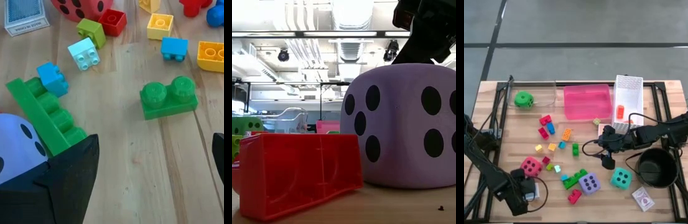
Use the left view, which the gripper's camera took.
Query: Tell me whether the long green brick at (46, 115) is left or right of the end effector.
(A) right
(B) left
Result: (B) left
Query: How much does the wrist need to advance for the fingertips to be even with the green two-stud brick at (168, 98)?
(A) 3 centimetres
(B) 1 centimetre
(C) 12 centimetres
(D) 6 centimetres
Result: (C) 12 centimetres
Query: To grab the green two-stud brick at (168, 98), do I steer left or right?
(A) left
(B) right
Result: (B) right
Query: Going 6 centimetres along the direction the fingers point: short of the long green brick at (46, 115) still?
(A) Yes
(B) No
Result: (A) Yes
